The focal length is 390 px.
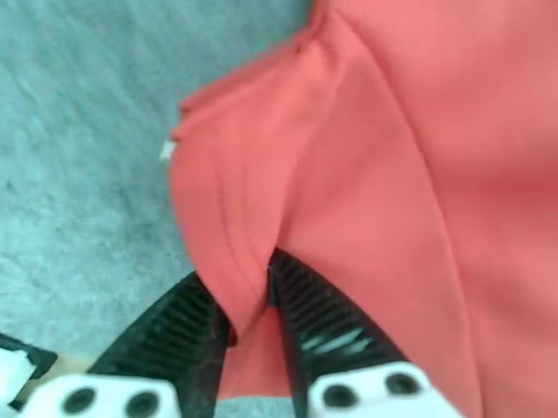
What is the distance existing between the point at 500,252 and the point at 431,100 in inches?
2.00

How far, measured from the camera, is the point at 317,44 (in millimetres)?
92

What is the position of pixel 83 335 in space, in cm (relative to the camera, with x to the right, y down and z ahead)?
(-6.8, 4.7, 14.2)

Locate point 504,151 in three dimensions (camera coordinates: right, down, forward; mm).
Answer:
(59, -14, 102)

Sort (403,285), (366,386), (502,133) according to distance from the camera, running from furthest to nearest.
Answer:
(403,285) > (502,133) > (366,386)

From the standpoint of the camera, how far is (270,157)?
0.105 m

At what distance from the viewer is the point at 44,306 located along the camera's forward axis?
13.6 cm

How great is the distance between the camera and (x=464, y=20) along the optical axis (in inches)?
3.52

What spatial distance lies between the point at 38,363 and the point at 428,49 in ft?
0.534

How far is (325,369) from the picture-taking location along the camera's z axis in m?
0.082

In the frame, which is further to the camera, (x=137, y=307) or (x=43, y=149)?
(x=137, y=307)

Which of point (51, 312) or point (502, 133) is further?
point (51, 312)

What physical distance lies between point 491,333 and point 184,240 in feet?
0.334

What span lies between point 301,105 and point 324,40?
16mm

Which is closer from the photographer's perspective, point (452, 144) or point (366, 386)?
point (366, 386)

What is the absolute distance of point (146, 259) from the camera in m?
0.125

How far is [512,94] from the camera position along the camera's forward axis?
9.6 centimetres

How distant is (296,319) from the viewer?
97 millimetres

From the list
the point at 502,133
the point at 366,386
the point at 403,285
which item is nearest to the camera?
the point at 366,386

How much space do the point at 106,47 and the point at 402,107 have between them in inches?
2.90

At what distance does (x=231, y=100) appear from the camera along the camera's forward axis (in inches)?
3.86

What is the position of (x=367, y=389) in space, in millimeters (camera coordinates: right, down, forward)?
(18, 35, 75)

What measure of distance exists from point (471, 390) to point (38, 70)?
16.6 cm
